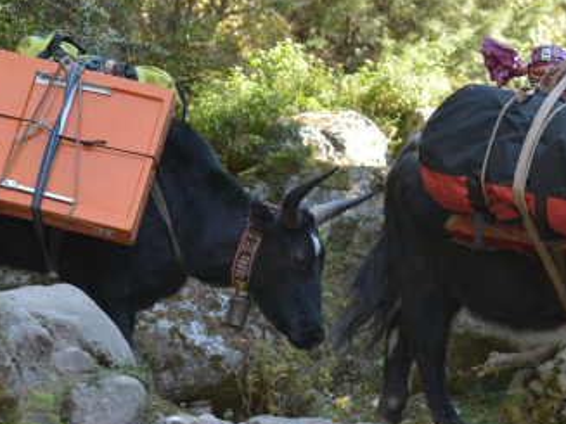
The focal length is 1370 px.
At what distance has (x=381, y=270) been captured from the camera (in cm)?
815

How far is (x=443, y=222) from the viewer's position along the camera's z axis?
7.68 m

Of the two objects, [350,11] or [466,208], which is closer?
[466,208]

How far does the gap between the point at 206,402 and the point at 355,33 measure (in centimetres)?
1293

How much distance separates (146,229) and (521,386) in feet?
19.1

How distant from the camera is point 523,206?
6.90m

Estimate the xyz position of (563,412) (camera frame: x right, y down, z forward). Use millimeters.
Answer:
(2475, 1773, 12104)

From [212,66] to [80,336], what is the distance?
9.21 metres

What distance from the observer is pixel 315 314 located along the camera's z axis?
803 cm

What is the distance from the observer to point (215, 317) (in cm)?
1008

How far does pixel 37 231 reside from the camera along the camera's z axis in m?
7.06

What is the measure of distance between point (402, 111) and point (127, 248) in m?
8.36

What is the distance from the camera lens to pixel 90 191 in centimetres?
676

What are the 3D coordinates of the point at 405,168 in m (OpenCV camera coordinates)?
(0.71, -0.25, 7.99)

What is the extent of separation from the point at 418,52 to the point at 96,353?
11684mm

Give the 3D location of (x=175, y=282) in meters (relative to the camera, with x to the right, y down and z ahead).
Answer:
(-0.62, 0.41, 7.93)

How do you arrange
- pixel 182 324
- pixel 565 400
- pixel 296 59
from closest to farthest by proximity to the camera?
pixel 182 324 < pixel 565 400 < pixel 296 59

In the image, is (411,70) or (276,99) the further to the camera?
(411,70)

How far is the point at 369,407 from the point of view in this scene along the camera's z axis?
35.2 feet

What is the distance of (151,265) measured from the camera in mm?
7726

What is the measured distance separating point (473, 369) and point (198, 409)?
13.9 feet

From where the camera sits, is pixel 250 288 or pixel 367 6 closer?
pixel 250 288

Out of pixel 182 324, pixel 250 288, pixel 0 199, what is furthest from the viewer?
pixel 182 324
